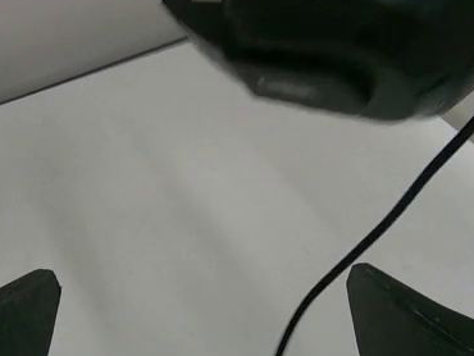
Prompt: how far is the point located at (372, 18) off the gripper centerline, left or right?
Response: My estimate is 1.9 inches right.

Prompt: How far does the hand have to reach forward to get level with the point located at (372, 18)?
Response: 2.0 inches in the pointing direction.

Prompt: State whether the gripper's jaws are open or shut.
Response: The gripper's jaws are open.

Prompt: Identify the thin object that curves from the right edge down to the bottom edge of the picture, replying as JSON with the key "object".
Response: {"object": "black cord"}

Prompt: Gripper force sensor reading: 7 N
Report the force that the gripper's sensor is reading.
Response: The gripper's force sensor reads 7 N.

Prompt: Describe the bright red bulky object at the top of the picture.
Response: The bulky object at the top is not bright red; it is dark, nearly black, and looks blurry.

